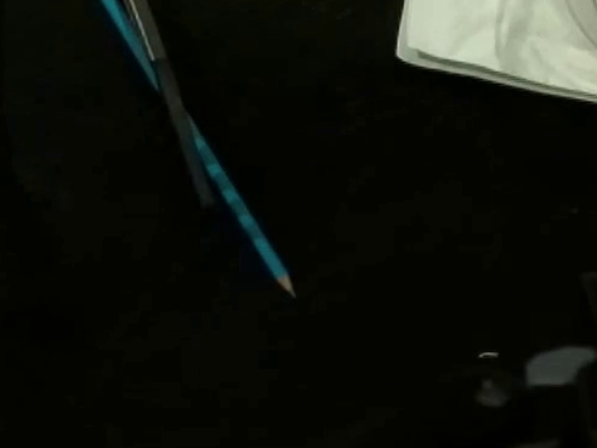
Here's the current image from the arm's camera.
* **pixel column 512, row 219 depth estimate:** 0.502 meters
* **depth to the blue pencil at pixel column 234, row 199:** 0.469 meters
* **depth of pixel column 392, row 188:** 0.487 meters
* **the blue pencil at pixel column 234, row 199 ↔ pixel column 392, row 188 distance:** 0.085 meters
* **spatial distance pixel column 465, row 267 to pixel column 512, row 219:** 0.040 meters
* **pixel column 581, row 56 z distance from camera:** 0.487 meters
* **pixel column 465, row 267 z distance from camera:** 0.501 meters
